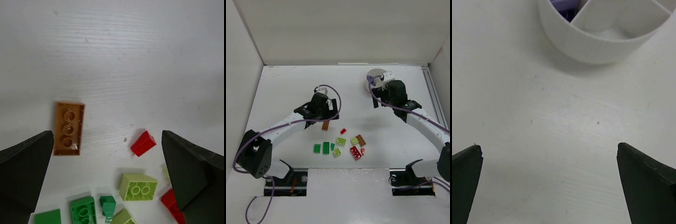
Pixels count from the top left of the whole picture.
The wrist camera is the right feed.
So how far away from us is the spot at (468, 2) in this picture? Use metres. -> approximately 0.311 m
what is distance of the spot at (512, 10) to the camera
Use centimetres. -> approximately 31.6 cm
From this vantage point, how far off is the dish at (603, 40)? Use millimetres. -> approximately 224 mm
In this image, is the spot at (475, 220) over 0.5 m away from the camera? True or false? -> false
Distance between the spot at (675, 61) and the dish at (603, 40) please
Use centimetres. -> approximately 16.4 cm
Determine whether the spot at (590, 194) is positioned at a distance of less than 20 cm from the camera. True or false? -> false
